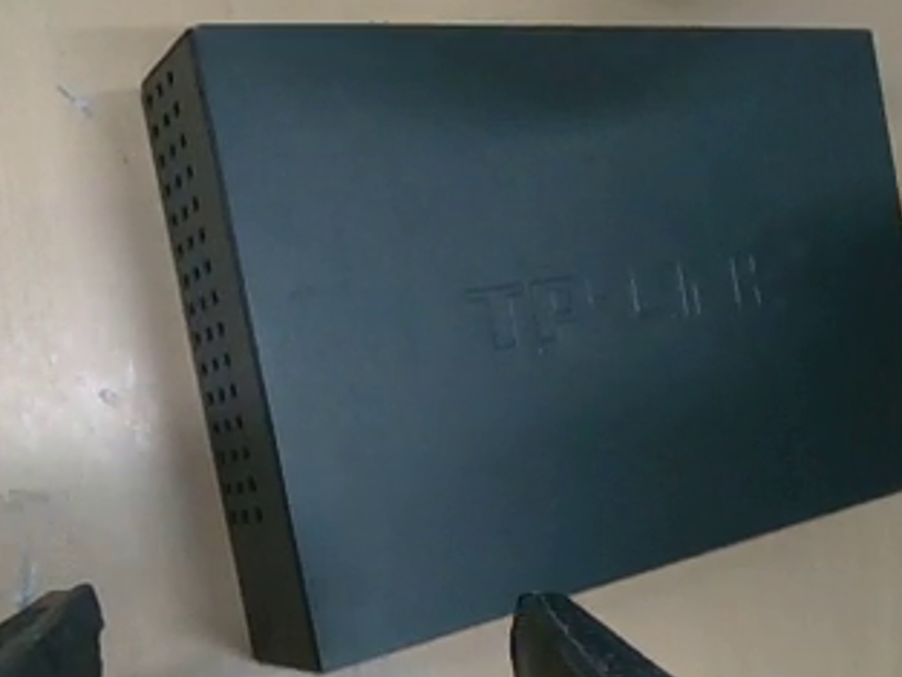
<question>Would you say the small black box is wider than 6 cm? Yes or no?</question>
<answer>Yes.</answer>
